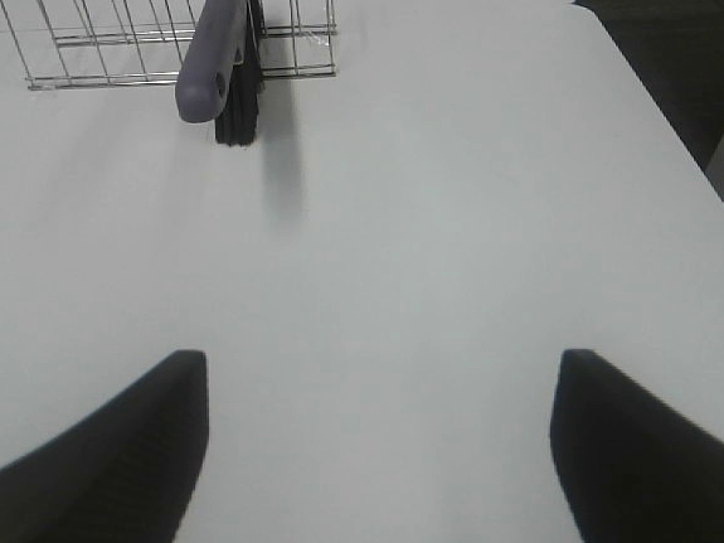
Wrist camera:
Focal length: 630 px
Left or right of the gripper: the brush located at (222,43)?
left
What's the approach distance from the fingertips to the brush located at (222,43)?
36.4 cm
